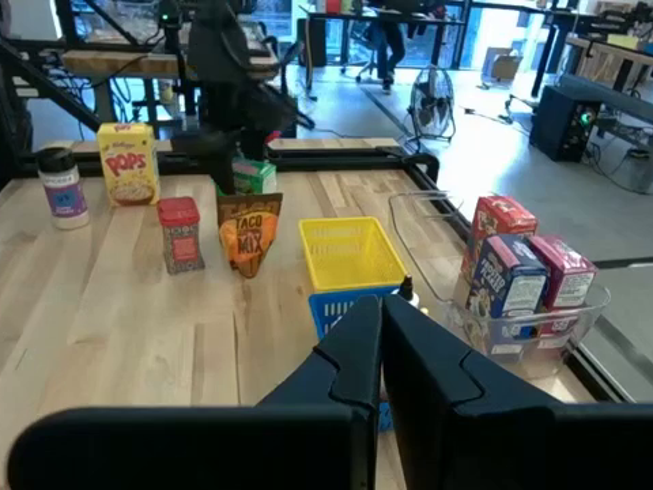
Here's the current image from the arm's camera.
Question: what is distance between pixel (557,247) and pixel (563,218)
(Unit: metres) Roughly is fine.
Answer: Approximately 2.4 meters

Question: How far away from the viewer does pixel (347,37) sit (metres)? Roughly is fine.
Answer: Approximately 4.1 meters

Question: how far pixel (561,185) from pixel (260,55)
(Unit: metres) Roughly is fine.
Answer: Approximately 2.9 meters

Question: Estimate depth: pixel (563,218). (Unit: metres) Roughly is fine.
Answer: Approximately 2.5 meters

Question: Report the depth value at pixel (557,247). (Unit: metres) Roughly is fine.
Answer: Approximately 0.5 meters

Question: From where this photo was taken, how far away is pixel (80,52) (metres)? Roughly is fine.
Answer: Approximately 1.6 meters

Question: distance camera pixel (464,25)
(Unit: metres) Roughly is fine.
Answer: Approximately 4.3 meters

